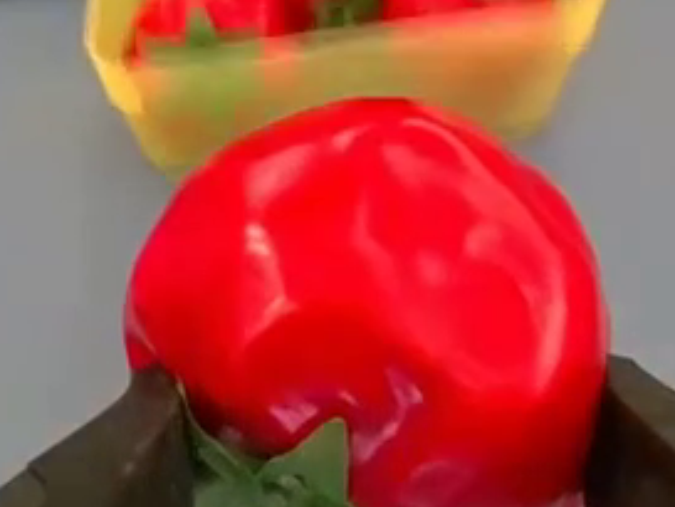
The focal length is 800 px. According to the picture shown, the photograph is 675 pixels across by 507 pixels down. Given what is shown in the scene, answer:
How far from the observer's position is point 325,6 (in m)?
0.325

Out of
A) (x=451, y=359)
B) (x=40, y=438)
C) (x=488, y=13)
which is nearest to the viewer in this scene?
(x=451, y=359)

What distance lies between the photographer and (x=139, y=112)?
0.309 meters

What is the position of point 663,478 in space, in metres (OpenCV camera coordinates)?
(0.029, 0.020, 0.075)

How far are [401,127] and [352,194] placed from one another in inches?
0.54

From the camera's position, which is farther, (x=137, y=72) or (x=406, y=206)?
(x=137, y=72)

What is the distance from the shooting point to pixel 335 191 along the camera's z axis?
93 mm

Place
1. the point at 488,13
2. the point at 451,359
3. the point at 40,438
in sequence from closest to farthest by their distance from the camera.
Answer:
the point at 451,359, the point at 40,438, the point at 488,13

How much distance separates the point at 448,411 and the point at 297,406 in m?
0.016

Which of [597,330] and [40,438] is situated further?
[40,438]

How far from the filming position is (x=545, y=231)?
0.097 metres

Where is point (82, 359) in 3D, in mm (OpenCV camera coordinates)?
(-94, 39, 292)

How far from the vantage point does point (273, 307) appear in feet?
0.291

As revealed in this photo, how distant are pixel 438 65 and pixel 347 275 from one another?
0.240 metres

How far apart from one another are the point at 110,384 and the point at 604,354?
0.221 meters

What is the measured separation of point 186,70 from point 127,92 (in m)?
0.025

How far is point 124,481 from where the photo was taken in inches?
2.88

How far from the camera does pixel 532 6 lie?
12.48 inches

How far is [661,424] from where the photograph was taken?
0.086 m

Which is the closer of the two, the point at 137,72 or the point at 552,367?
the point at 552,367

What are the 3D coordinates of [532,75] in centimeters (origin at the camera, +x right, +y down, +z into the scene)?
(7.6, -7.0, 32.4)

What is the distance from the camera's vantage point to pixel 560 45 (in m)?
0.314

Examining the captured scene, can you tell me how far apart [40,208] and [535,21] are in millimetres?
212
